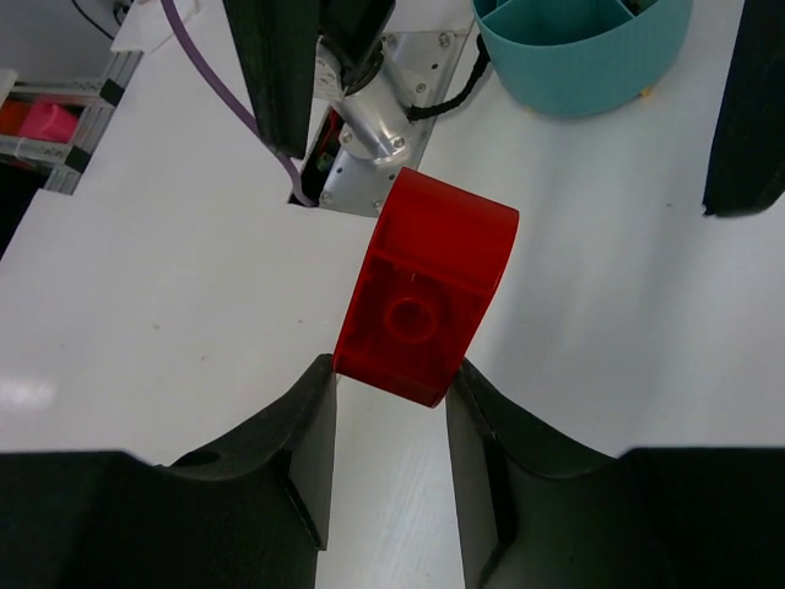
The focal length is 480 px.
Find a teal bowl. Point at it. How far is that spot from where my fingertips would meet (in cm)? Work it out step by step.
Where the fingertips would meet: at (392, 370), depth ≈ 14.9 cm
Teal bowl: at (570, 58), depth ≈ 31.4 cm
Ahead = object depth - fingertip depth = 31.4 - 14.9 = 16.5 cm
Right of the fingertips ≈ 11.4 cm
Down from the fingertips ≈ -18.1 cm
Distance = √(ahead² + right² + down²) = √(16.5² + 11.4² + (-18.1)²) = 27.0 cm
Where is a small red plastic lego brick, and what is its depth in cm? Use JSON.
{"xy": [443, 239], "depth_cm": 11.3}
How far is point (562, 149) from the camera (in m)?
0.388
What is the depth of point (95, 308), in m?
0.568
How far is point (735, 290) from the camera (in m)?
0.308
